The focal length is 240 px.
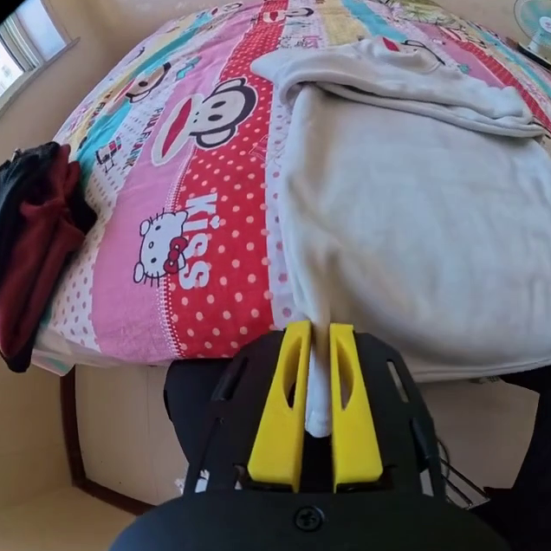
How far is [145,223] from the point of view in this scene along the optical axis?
274 mm

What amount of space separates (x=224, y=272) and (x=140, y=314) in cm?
10.7

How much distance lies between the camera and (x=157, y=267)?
0.815 feet

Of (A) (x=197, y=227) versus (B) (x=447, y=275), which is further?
(A) (x=197, y=227)

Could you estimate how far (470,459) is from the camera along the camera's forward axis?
0.483 metres

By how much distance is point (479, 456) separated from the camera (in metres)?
0.478

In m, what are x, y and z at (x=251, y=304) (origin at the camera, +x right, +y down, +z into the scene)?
(-0.022, 0.025, 0.220)

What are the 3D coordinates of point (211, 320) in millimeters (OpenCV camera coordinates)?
(-61, 40, 228)

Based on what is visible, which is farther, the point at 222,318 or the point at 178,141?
the point at 178,141

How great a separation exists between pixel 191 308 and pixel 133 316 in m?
0.074

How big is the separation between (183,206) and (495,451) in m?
1.108

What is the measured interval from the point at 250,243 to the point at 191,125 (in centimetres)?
27.4

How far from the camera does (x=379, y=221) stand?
0.719ft

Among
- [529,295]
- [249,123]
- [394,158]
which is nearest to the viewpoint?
[529,295]

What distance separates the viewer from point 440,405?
58.8 cm

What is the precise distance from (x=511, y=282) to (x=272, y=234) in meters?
0.248

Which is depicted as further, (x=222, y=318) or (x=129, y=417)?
(x=129, y=417)

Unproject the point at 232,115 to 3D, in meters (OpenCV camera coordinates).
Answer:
(-0.072, -0.243, 0.339)

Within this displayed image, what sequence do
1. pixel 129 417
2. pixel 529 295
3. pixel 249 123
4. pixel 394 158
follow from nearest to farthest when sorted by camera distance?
pixel 529 295
pixel 394 158
pixel 249 123
pixel 129 417

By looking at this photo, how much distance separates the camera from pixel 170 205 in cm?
27.5

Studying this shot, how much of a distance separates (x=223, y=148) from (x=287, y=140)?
3.50 inches

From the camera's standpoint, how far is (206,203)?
26.3 centimetres

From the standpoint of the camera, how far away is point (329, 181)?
0.243 metres
